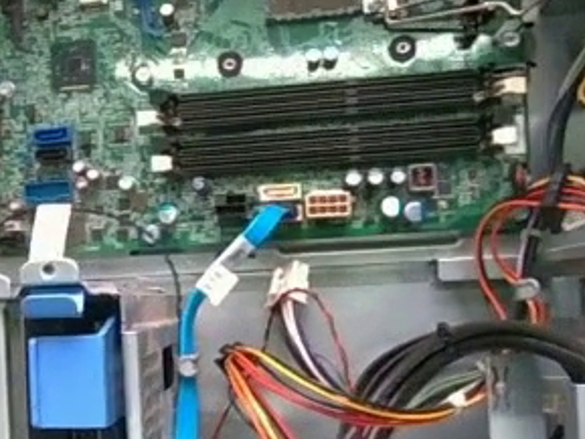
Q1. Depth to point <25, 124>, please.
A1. 36.4cm.

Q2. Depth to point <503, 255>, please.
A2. 35.1cm.

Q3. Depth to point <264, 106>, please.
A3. 35.7cm.

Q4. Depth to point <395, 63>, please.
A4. 36.5cm.

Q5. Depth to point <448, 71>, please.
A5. 35.8cm.

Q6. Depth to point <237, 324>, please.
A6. 36.4cm.

